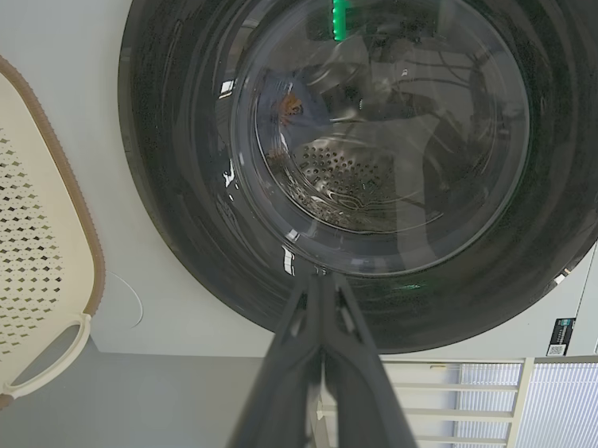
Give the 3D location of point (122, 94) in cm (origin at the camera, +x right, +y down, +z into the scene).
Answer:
(-15.9, -11.6, 35.5)

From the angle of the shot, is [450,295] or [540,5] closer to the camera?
[540,5]

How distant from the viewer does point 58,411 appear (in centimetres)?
55.4

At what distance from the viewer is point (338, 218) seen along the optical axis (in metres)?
0.43

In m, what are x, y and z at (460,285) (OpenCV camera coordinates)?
(0.168, 0.065, 0.397)

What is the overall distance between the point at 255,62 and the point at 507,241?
0.983 ft

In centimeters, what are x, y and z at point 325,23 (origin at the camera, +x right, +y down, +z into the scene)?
(2.2, -17.8, 33.6)

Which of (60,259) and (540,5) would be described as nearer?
(540,5)

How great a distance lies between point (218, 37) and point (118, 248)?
28.9 cm

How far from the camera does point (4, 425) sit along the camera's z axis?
47.5cm

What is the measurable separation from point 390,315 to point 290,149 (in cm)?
21.0

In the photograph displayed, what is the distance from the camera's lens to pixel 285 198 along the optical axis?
0.43 metres

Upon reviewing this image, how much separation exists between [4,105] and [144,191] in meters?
0.15

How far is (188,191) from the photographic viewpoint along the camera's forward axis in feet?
1.28

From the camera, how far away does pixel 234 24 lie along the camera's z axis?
1.062 feet

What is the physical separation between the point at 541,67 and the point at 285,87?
227 millimetres

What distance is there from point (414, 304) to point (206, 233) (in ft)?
0.76

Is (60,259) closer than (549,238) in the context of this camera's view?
No

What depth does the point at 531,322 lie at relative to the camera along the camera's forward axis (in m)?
0.43

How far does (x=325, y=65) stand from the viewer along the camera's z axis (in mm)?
360

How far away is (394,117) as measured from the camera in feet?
1.23
